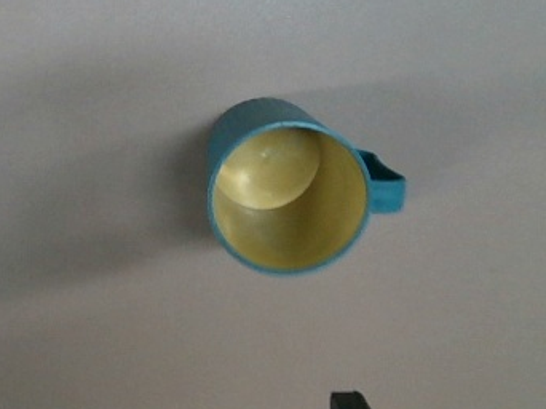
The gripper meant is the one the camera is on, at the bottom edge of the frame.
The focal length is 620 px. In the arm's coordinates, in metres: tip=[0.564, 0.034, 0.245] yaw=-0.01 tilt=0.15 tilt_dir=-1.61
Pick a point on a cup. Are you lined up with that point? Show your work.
Cup: at (292, 192)
Going straight down, the gripper lands at: (173, 169)
Gap right in the picture ≈ 0.078 m
Gap up in the picture ≈ -0.016 m
Picture right, in the arm's axes = (cos(yaw), sin(yaw)) = (cos(-0.01), sin(-0.01)) = (1.000, -0.010)
Picture up, in the arm's axes = (-sin(yaw), cos(yaw)) = (0.010, 1.000)
Move = gap right × picture right + gap up × picture up = 0.078 × (1.000, -0.010) + (-0.016) × (0.010, 1.000) = (0.078, -0.017) m
Target = tip + move = (0.564, 0.034) + (0.078, -0.017) = (0.642, 0.017) m
Distance to move = √(0.078² + (-0.017)²) = 0.080 m
Lined up (within 0.02 m)? 0.080 ≥ 0.02, so no
